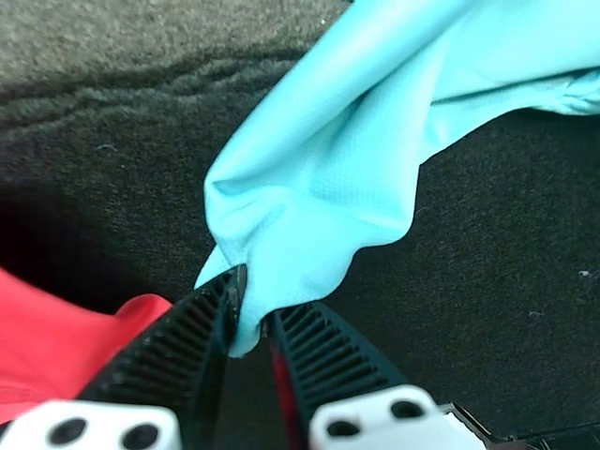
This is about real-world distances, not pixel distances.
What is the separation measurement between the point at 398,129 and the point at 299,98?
33mm

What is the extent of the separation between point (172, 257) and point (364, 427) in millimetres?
118

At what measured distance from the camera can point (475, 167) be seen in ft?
0.55

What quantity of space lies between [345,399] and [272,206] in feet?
0.23

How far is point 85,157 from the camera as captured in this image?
0.15m

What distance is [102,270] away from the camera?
6.89 inches

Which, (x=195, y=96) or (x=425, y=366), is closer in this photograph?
(x=195, y=96)

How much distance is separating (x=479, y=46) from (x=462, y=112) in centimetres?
2.2

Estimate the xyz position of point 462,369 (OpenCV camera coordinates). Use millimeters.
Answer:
(91, 80, 226)

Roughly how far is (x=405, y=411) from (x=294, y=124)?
8.2 centimetres

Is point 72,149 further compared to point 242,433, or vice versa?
point 242,433

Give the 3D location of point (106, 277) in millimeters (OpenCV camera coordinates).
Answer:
(-76, 24, 177)

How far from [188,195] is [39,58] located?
0.06 metres

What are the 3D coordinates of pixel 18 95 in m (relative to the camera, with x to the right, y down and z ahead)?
(-0.089, -0.041, 0.141)

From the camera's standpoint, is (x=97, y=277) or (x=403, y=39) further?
(x=97, y=277)

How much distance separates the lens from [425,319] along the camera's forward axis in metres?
0.21

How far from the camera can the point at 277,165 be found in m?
0.14

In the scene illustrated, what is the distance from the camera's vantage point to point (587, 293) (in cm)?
20.5

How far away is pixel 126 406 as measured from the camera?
77mm

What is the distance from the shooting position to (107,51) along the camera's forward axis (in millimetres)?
135

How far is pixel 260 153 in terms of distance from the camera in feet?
0.43
